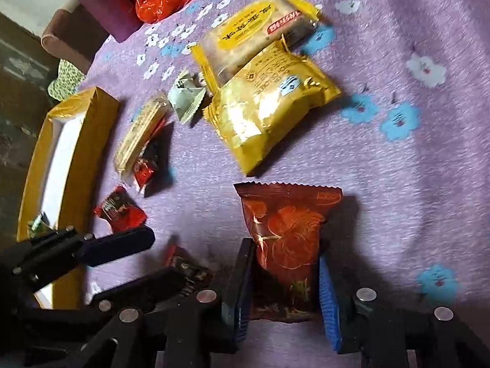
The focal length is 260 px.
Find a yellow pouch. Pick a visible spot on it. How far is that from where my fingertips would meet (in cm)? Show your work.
Where the fingertips would meet: at (285, 250), depth ≈ 12.9 cm
Yellow pouch: at (277, 88), depth ≈ 13.7 cm
Ahead = object depth − fingertip depth = 13.7 − 12.9 = 0.8 cm
Right of the fingertips ≈ -0.4 cm
Down from the fingertips ≈ -8.5 cm
Total distance = √(ahead² + right² + down²) = √(0.8² + (-0.4)² + (-8.5)²) = 8.5 cm
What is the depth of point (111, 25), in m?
0.308
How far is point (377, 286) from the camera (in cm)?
11.4
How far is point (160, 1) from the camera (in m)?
0.271
